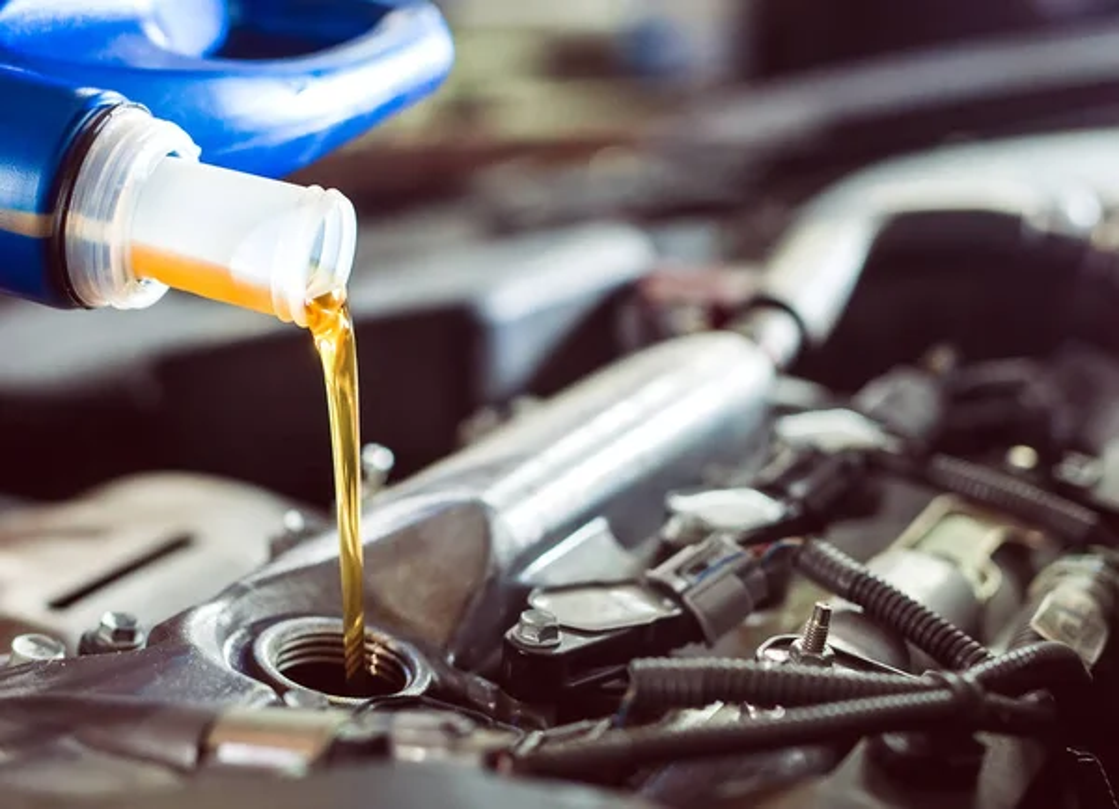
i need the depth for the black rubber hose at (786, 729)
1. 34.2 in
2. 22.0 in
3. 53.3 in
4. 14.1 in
2
